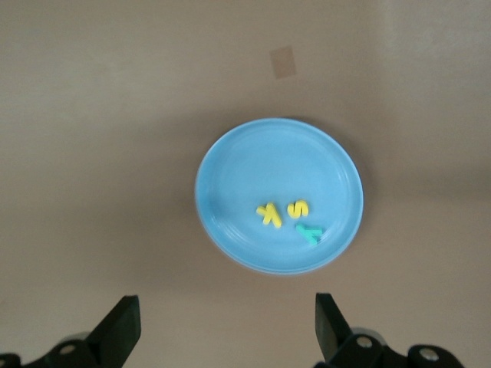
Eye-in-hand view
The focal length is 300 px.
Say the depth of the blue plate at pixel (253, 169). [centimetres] 35.9
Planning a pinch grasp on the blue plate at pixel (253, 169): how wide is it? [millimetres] 197
